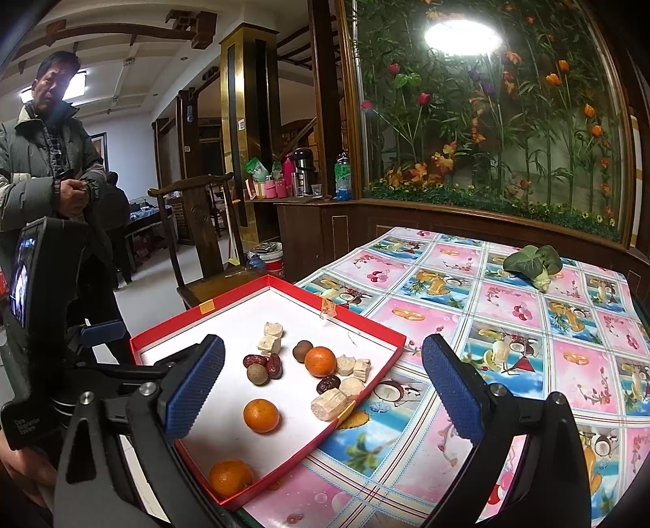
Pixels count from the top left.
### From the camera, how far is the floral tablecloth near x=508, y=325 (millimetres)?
294 mm

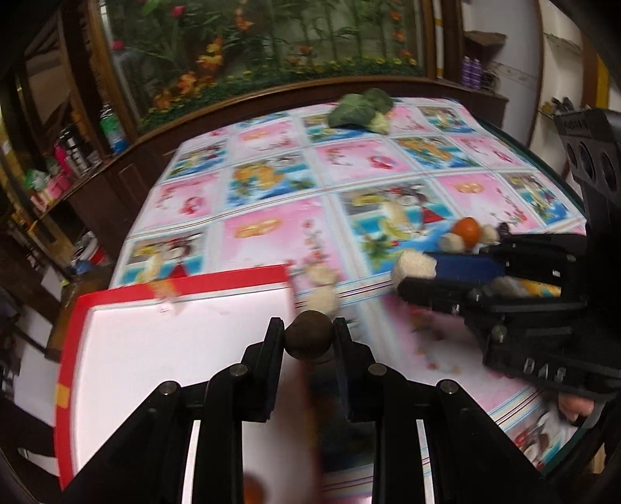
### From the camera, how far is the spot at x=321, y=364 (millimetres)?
163 mm

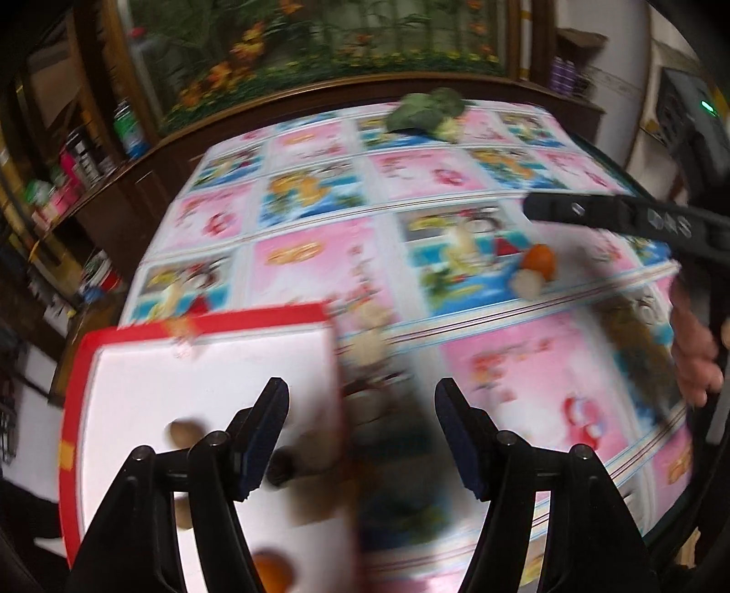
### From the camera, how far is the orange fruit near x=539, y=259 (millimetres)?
184 mm

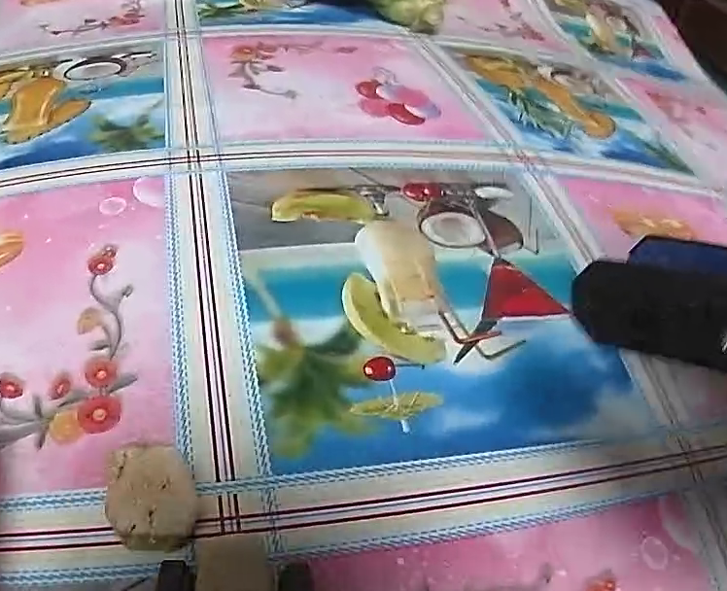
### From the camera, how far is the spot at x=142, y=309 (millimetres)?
170 mm

